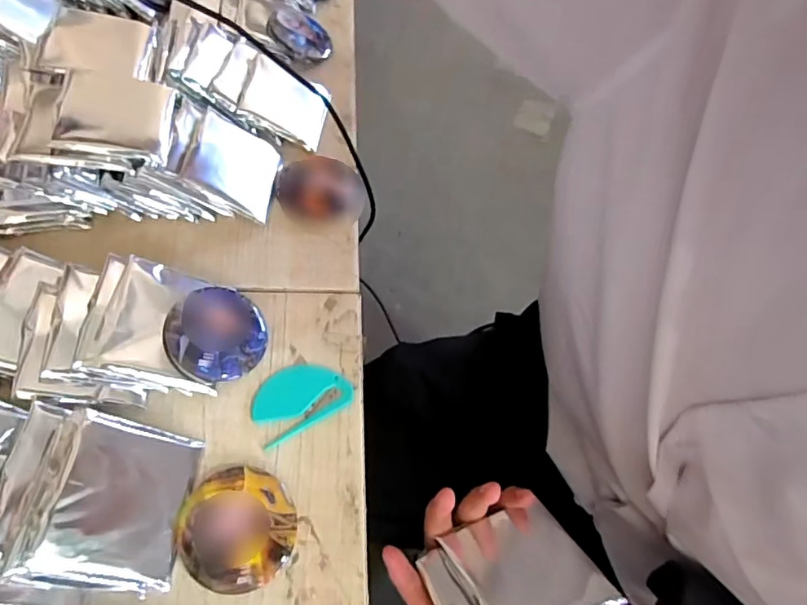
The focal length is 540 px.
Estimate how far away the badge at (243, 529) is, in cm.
34.4
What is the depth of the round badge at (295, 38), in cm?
58.0
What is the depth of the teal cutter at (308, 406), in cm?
39.1
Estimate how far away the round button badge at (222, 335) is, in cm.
39.8
